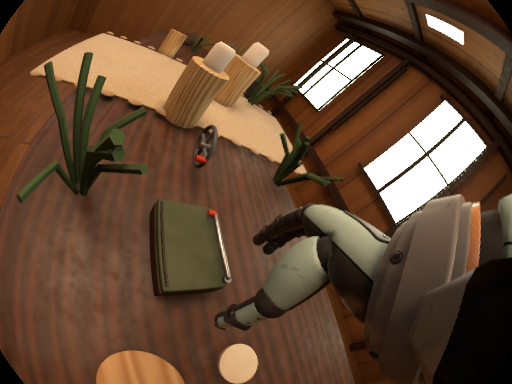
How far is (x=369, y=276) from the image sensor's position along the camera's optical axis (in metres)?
0.046

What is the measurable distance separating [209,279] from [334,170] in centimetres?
259.6

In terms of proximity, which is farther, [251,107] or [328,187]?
[328,187]

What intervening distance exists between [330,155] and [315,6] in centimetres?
332.3

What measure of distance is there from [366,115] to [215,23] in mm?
3154

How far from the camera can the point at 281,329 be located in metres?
0.391

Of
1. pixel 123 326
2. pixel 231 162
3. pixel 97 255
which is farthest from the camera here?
pixel 231 162

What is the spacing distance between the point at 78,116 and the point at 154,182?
0.251 meters

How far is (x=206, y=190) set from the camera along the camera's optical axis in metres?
0.516

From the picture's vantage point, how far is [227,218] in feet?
1.676

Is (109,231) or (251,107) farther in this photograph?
(251,107)

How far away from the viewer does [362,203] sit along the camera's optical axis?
2.119 metres

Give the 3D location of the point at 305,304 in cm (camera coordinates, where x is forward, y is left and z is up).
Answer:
(50.7, -16.4, -37.4)

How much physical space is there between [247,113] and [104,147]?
1092mm

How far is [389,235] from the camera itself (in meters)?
1.657

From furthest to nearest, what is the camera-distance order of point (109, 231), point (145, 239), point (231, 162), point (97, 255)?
point (231, 162) > point (145, 239) > point (109, 231) > point (97, 255)

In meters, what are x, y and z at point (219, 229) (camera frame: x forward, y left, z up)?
(0.357, 0.074, -0.076)

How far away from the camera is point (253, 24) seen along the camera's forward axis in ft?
8.122

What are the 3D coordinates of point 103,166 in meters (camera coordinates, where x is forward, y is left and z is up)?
(0.179, 0.202, 0.034)

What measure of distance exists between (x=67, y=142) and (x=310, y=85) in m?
3.730

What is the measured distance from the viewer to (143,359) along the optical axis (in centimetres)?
16.4

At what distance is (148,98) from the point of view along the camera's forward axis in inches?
20.87

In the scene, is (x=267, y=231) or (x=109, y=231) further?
(x=109, y=231)
